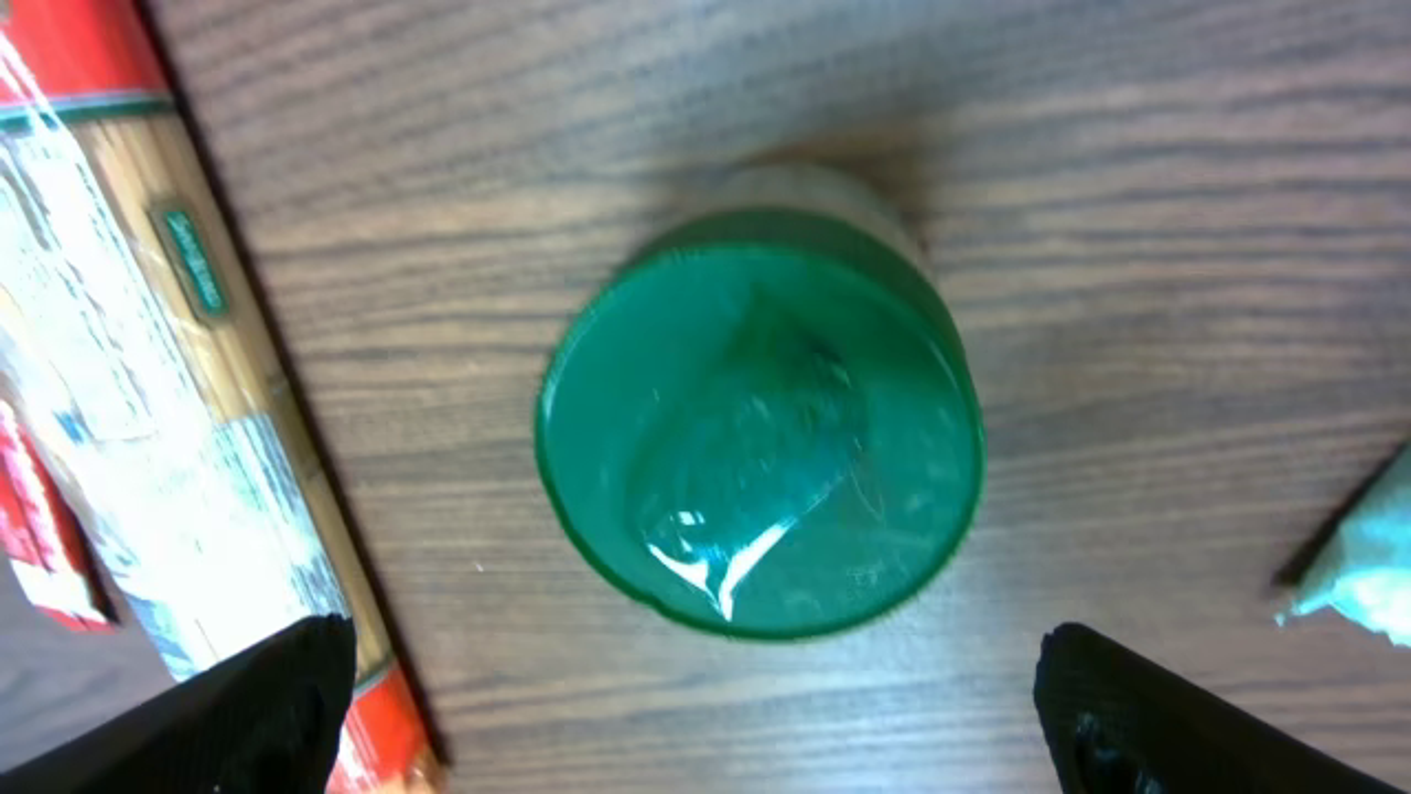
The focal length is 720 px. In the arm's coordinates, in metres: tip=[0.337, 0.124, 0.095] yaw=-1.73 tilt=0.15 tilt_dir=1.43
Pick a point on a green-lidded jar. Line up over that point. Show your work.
Green-lidded jar: pixel (761, 433)
Going straight down, the gripper lands at: (716, 573)
Gap right in the picture: about 0.006 m
Gap up in the picture: about 0.024 m
Picture right, in the arm's axes = (cos(yaw), sin(yaw)) = (cos(-1.73), sin(-1.73)) = (-0.159, -0.987)
Picture up, in the arm's axes = (-sin(yaw), cos(yaw)) = (0.987, -0.159)
Move = gap right * picture right + gap up * picture up = 0.006 * (-0.159, -0.987) + 0.024 * (0.987, -0.159) = (0.023, -0.010) m
New position = tip + move = (0.337, 0.124) + (0.023, -0.010) = (0.360, 0.114) m
Distance to move = sqrt(0.023^2 + (-0.010)^2) = 0.025 m
Lined up before moving (within 0.02 m)? 0.025 >= 0.02, so no
